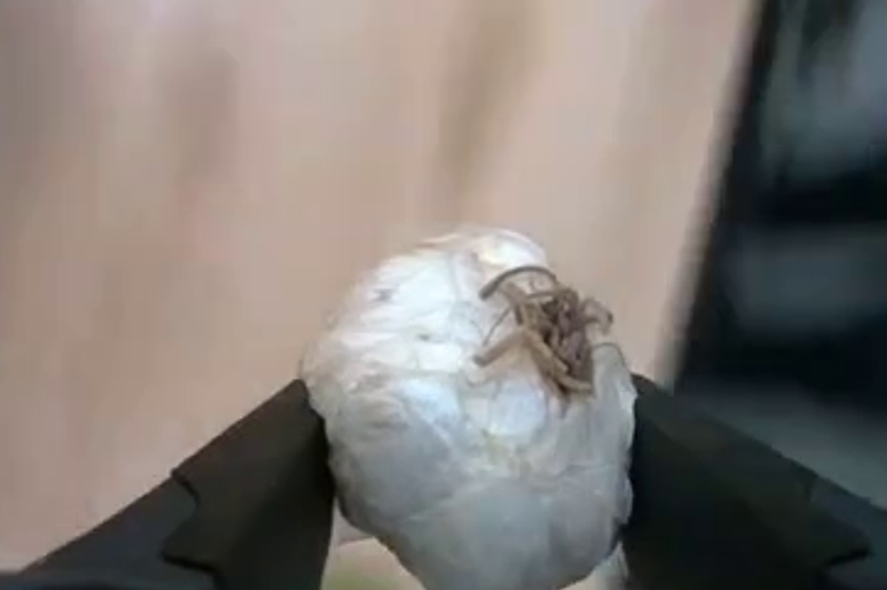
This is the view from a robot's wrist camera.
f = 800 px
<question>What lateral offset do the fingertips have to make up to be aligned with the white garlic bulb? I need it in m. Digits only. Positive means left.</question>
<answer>0.003</answer>
